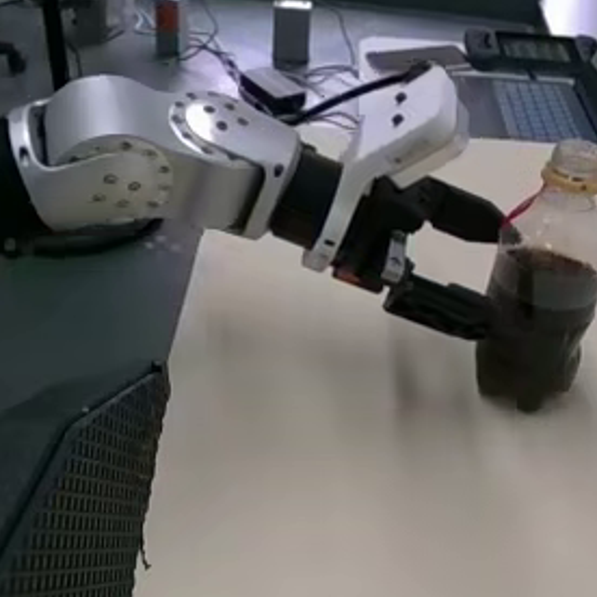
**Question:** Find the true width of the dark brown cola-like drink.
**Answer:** 4.7cm

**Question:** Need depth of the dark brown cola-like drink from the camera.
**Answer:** 43.5cm

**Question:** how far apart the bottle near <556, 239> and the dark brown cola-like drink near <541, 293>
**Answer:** 2.9cm

